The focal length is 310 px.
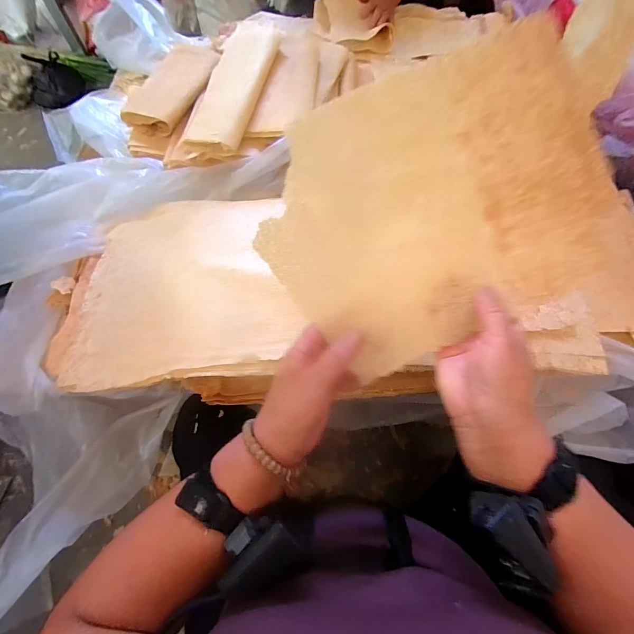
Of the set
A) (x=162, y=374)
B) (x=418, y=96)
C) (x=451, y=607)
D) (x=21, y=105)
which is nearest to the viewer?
(x=451, y=607)

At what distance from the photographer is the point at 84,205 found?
54.5cm

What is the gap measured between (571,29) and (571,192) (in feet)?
1.165

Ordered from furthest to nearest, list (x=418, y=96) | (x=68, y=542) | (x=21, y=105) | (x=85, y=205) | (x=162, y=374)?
(x=21, y=105) > (x=85, y=205) > (x=68, y=542) > (x=162, y=374) > (x=418, y=96)

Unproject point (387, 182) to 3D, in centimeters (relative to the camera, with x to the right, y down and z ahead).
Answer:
(6.4, -12.2, 28.1)

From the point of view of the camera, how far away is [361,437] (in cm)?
85.2

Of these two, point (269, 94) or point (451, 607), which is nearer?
point (451, 607)

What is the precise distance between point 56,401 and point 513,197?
64.0 cm

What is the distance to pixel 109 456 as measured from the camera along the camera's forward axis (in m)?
0.519

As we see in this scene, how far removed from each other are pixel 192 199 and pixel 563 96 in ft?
1.620

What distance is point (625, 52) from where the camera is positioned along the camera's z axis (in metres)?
0.382

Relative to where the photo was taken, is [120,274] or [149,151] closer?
[120,274]

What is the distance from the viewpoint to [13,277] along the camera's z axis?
51.8cm

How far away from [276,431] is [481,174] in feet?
0.986

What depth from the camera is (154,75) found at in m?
0.634

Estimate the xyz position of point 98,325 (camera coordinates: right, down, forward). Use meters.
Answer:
(-0.304, 0.012, 0.431)

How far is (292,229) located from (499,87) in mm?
232

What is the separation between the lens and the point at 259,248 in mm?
242

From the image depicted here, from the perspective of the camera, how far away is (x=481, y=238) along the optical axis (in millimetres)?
299

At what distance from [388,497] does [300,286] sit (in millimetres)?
725

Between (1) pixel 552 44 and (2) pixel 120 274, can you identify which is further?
(2) pixel 120 274

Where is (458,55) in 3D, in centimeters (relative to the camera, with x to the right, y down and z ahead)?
(12.6, -23.4, 27.6)

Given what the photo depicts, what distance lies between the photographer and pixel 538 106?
28.6 centimetres
